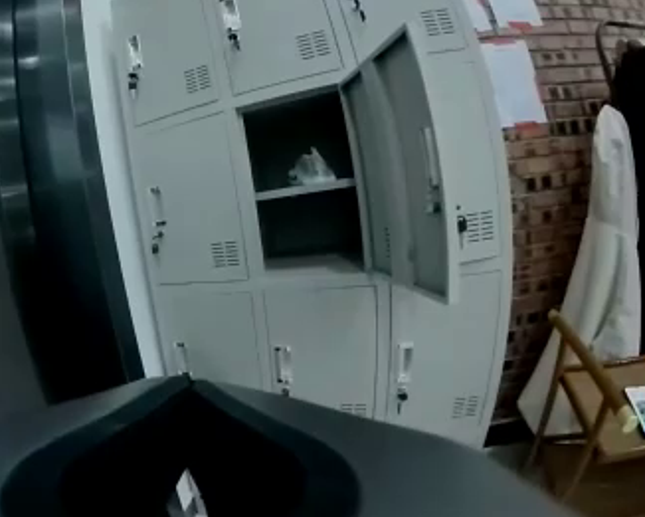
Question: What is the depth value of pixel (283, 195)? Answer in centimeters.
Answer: Close to 73.3 cm.

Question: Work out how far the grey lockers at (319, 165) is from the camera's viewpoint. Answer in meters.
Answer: The grey lockers at (319, 165) sits about 0.760 m away.

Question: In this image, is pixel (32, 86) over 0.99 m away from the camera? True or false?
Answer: False

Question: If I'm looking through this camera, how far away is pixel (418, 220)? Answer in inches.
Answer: Approximately 21.1 in.

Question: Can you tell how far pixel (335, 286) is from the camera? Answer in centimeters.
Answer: About 72.9 cm.

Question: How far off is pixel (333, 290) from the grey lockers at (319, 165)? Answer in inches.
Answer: They're about 12.2 in apart.

